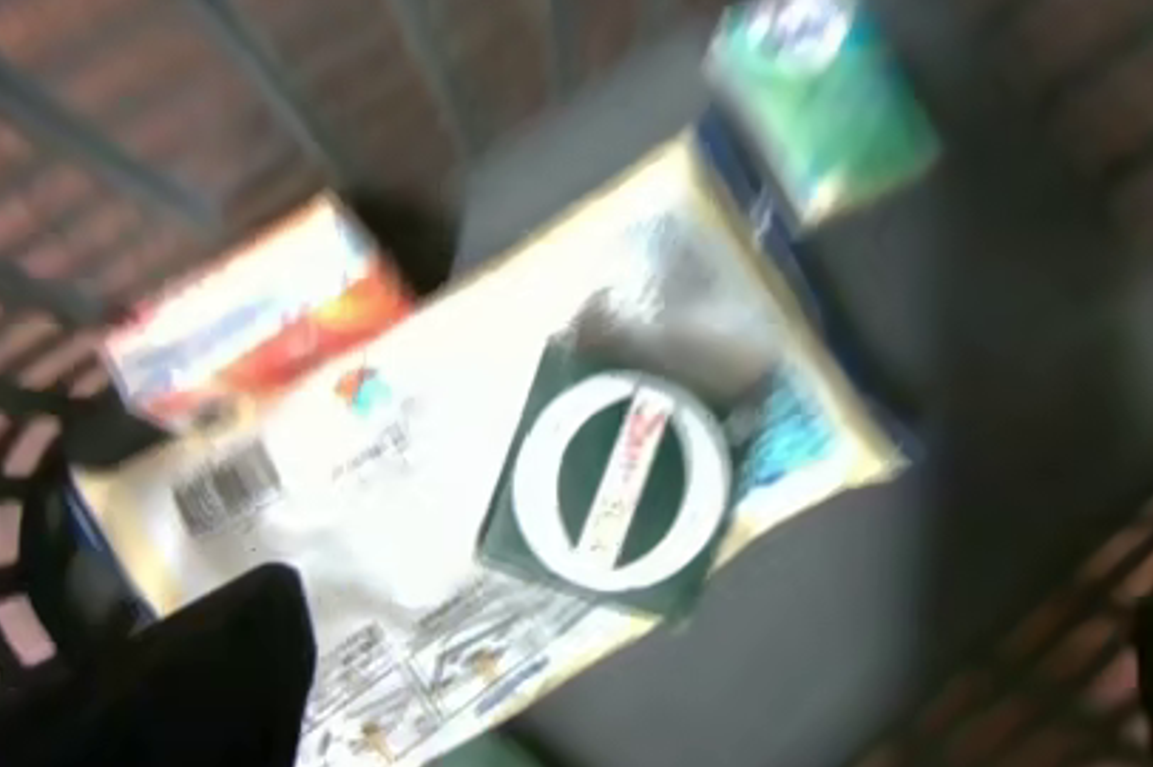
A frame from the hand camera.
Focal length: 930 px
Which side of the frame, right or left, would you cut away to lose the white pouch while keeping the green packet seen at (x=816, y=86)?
left
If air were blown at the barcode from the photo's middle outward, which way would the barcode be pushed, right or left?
left
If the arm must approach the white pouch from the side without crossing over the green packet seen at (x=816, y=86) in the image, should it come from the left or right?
left
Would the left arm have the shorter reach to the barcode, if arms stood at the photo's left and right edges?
yes
